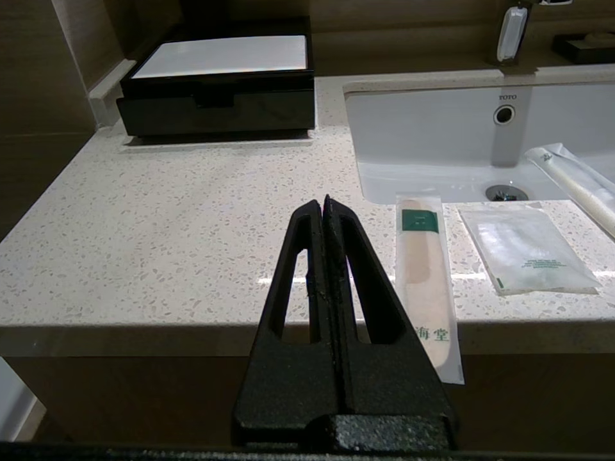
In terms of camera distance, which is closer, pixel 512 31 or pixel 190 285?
pixel 190 285

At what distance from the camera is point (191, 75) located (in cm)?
46.7

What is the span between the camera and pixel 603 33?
66.8 centimetres

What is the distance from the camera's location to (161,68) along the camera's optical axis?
1.608 feet

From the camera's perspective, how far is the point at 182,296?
0.995 ft

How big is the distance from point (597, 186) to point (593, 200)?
2.2 cm

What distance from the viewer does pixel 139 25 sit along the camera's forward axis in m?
0.68

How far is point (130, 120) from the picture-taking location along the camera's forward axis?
1.548 ft

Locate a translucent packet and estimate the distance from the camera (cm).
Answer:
(524, 250), 32.1 cm

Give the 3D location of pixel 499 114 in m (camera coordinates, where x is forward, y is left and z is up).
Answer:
(0.631, -0.283, 0.172)

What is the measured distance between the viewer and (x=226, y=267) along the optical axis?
12.96 inches

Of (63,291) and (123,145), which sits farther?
(123,145)

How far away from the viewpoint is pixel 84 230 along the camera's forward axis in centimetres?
37.2

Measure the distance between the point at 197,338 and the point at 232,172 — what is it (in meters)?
0.20

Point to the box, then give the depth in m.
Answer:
(220, 84), 0.466 m

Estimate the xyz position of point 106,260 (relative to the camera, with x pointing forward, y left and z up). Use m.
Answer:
(0.339, 0.167, -0.025)

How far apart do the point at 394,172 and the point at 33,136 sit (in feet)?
1.71

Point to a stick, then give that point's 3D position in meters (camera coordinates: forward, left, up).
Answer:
[428, 282], at (0.301, -0.086, -0.037)

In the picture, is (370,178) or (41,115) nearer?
(41,115)

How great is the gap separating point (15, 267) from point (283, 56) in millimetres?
366
